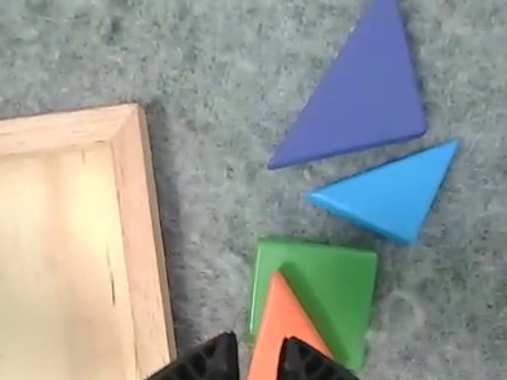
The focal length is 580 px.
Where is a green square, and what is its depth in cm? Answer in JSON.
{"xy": [330, 280], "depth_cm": 17.2}
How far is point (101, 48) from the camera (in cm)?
18.4
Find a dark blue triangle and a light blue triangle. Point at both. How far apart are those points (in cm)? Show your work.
Dark blue triangle: pixel (365, 106), depth ≈ 17.5 cm
Light blue triangle: pixel (388, 197), depth ≈ 17.4 cm
Offset in the image plane ≈ 2.8 cm
Depth offset = 17.5 − 17.4 = 0.1 cm
Straight-line distance = √(offset in the image plane² + depth offset²) = √(2.8² + 0.1²) = 2.8 cm
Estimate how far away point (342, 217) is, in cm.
18.0
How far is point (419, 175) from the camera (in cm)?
17.4
